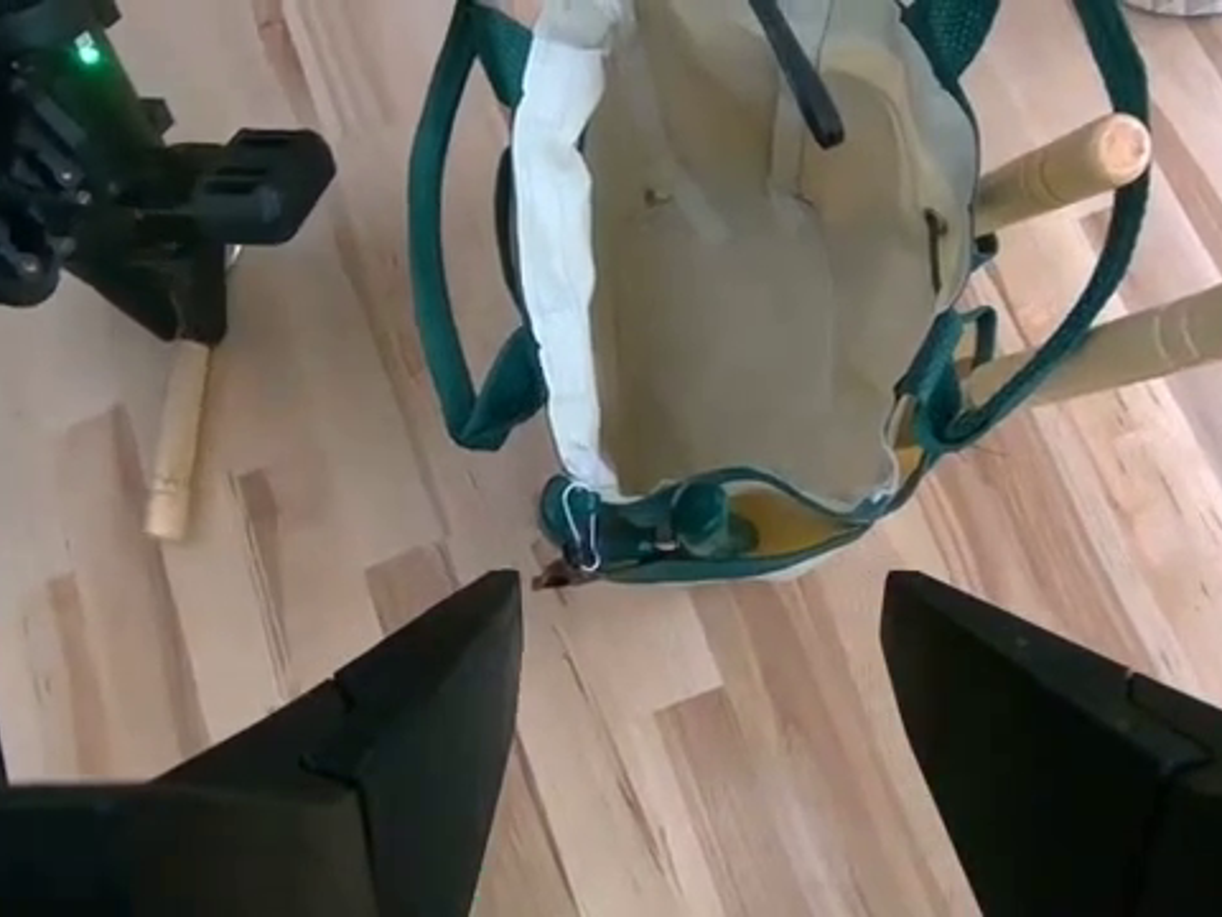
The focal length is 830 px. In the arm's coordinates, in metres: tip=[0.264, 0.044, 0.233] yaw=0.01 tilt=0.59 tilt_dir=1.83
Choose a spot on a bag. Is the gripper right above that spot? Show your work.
Bag: pixel (734, 194)
Going straight down, the gripper lands at: (759, 625)
Offset right in the image ~ -0.006 m
Offset up in the image ~ 0.193 m
Image right, in the arm's axes = (cos(yaw), sin(yaw)) = (cos(0.01), sin(0.01)) = (1.000, 0.010)
Image up, in the arm's axes = (-sin(yaw), cos(yaw)) = (-0.010, 1.000)
Move = offset right * image right + offset up * image up = -0.006 * (1.000, 0.010) + 0.193 * (-0.010, 1.000) = (-0.008, 0.193) m
New position = tip + move = (0.264, 0.044) + (-0.008, 0.193) = (0.256, 0.237) m
Length of the move = sqrt((-0.008)**2 + 0.193**2) = 0.193 m
Lined up (within 0.02 m)? 0.193 >= 0.02, so no
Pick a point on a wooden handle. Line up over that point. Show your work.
Wooden handle: pixel (1095, 156)
Going straight down, the gripper lands at: (759, 625)
Offset right in the image ~ 0.085 m
Offset up in the image ~ 0.105 m
Image right, in the arm's axes = (cos(yaw), sin(yaw)) = (cos(0.01), sin(0.01)) = (1.000, 0.010)
Image up, in the arm's axes = (-sin(yaw), cos(yaw)) = (-0.010, 1.000)
Move = offset right * image right + offset up * image up = 0.085 * (1.000, 0.010) + 0.105 * (-0.010, 1.000) = (0.084, 0.106) m
New position = tip + move = (0.264, 0.044) + (0.084, 0.106) = (0.348, 0.150) m
Length of the move = sqrt(0.084**2 + 0.106**2) = 0.135 m
Lined up already (within 0.02 m)? 0.135 >= 0.02, so no
